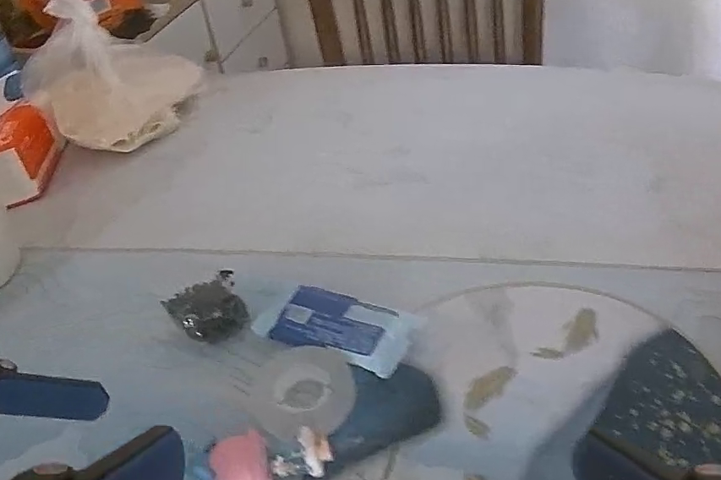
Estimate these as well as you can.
[request] Taking error as where the robot ended minus where it should be, in image x increasing rightward: if it should be at the blue tissue pack but ended at the dark crumpled wrapper, is the error positive or negative?
[reply] negative
[request] Is it wrong to say that the dark crumpled wrapper sits right of the blue tissue pack from the camera's point of view?
[reply] yes
